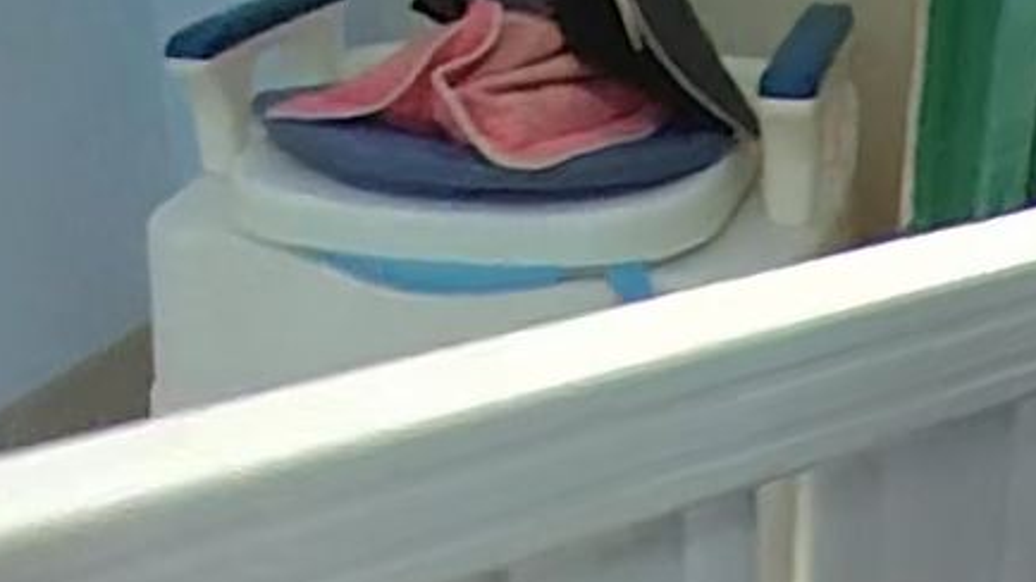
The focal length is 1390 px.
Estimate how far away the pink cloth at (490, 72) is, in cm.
93.4
